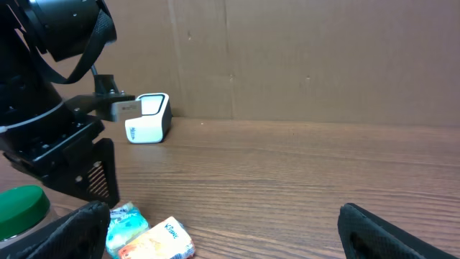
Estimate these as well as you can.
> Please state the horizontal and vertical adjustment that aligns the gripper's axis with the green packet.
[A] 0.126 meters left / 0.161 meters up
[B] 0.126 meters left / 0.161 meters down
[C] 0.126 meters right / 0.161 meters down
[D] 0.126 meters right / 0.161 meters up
B
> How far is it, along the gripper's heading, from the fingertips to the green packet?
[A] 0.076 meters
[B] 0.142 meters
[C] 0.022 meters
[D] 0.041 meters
B
